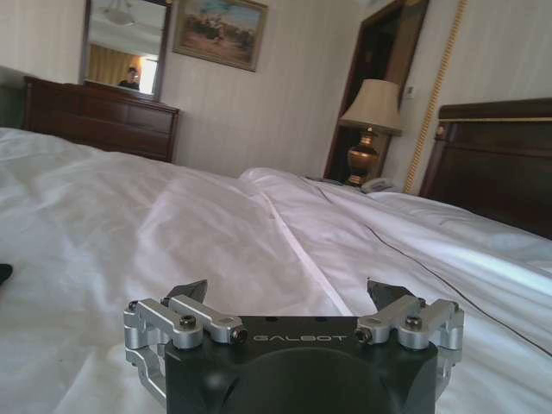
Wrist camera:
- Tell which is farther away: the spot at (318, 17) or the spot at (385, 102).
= spot at (318, 17)
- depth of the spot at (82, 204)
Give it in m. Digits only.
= 0.65
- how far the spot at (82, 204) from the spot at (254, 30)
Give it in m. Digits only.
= 3.10
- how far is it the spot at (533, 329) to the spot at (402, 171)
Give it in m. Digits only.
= 1.98
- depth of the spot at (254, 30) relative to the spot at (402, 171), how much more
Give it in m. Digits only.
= 0.96
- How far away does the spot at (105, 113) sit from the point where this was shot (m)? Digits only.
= 2.75
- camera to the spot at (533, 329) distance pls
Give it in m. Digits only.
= 0.41
